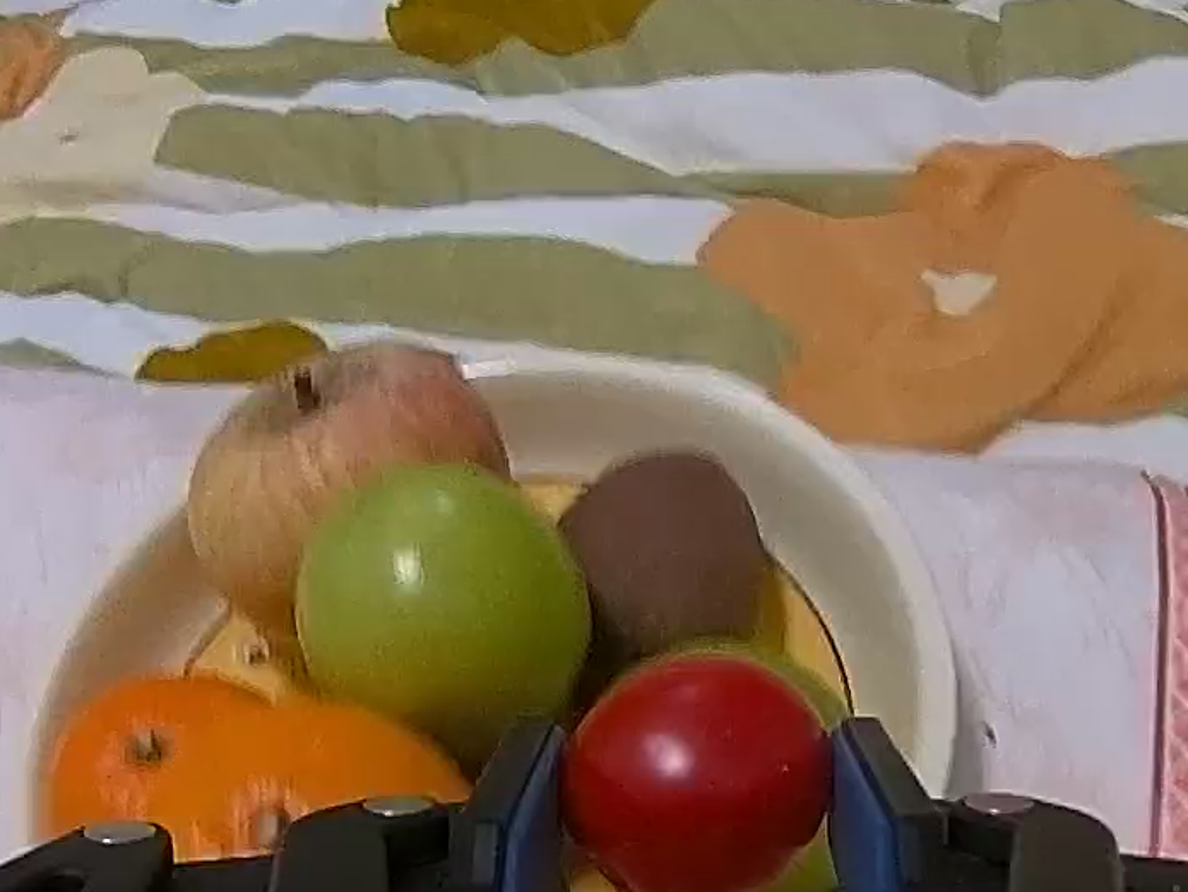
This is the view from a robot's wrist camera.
To grasp the small red tomato @ column 700, row 764, the gripper must open about 2.9 centimetres.
Seen from the camera, the flowered quilt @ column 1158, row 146 lies at a depth of 67.1 centimetres.
Of the two, the fruit bowl and the small red tomato @ column 700, row 764, the one nearest the camera is the small red tomato.
